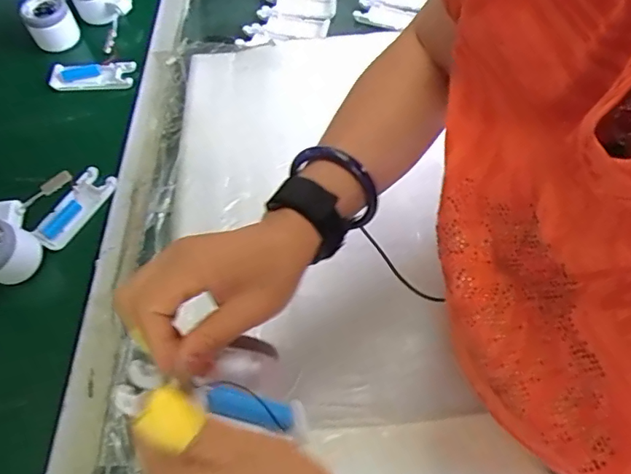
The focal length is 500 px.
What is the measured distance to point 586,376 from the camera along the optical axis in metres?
0.23

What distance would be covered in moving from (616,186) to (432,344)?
12.89 inches

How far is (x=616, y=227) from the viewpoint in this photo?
0.20 m

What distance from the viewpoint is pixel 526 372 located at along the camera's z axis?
0.827 feet

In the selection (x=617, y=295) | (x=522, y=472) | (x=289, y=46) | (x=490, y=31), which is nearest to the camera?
(x=617, y=295)

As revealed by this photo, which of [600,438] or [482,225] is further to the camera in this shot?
[482,225]

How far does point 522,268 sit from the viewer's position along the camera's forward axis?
260 mm

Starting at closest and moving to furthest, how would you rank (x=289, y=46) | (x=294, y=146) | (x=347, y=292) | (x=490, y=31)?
(x=490, y=31), (x=347, y=292), (x=294, y=146), (x=289, y=46)

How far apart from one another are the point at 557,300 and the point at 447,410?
0.828 ft

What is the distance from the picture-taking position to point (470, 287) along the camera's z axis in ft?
0.94

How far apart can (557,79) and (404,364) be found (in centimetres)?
32.1

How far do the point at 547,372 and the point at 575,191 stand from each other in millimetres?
88

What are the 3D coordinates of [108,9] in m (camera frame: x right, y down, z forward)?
(-0.287, -0.315, 0.700)

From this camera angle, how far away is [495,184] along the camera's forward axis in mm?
278

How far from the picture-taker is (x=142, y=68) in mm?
676

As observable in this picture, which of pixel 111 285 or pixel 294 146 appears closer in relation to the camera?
pixel 111 285

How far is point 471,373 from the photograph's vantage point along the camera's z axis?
442 millimetres

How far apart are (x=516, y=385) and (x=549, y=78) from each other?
0.492ft

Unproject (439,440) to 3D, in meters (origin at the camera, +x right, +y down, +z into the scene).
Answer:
(0.111, 0.182, 0.453)

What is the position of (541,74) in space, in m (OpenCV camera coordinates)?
(0.107, -0.077, 0.239)

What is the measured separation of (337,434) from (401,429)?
0.190 feet

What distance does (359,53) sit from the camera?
2.207ft
